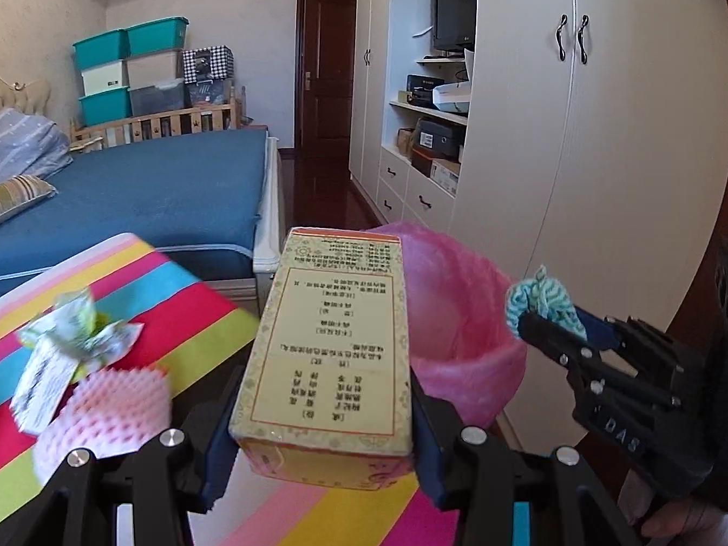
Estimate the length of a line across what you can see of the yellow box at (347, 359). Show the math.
Real size: about 5.0 cm
Edges: (250, 353), (410, 363)
Size in pixels = sqrt((410 - 250)^2 + (363 - 353)^2) = 160 px
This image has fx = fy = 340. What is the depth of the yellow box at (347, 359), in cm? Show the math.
Distance = focal length * real size / size in pixels = 340 * 5.0 / 160 = 10.6 cm
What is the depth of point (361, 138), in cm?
245.2
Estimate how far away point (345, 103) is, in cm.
340.8
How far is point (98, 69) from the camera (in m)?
2.158
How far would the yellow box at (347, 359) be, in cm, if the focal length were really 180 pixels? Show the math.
Distance = focal length * real size / size in pixels = 180 * 5.0 / 160 = 5.6 cm
